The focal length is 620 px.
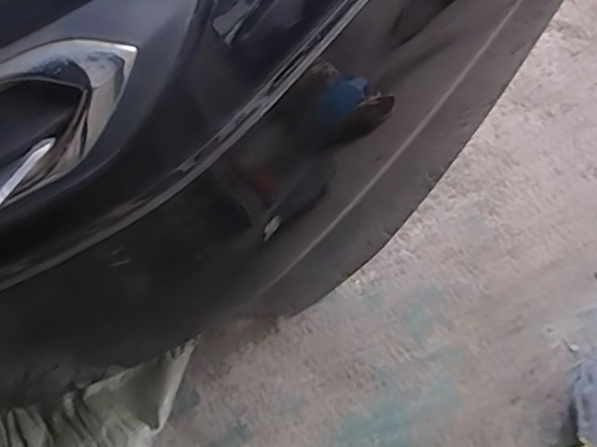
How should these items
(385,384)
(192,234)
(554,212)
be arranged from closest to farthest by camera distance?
(192,234)
(385,384)
(554,212)

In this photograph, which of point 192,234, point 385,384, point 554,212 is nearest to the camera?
point 192,234

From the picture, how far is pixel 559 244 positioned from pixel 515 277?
0.08 meters

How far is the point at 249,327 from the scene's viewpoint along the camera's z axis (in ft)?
2.47

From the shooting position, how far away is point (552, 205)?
85.1cm

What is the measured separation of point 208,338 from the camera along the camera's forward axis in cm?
74.4

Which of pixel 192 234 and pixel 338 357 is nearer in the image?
pixel 192 234

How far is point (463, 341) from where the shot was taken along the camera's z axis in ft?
2.50

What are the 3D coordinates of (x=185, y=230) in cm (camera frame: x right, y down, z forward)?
(-11.0, 0.5, 59.7)

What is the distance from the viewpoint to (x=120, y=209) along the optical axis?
38.9cm

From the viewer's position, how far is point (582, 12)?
1023 millimetres

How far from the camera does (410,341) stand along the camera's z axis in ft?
2.47

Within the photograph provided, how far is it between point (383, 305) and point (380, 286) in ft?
0.08

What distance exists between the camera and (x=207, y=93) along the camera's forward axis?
1.761 feet

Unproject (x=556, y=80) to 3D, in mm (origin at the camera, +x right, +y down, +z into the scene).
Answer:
(388, -221, 949)

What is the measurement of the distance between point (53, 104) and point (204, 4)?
0.11 metres

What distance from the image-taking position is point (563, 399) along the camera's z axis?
0.73m

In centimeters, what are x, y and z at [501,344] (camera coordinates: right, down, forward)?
(23.1, 13.4, 76.3)

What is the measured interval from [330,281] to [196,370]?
0.618 feet

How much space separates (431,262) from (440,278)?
0.02 meters

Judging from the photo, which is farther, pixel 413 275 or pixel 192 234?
pixel 413 275

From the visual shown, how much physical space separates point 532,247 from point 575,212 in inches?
3.43
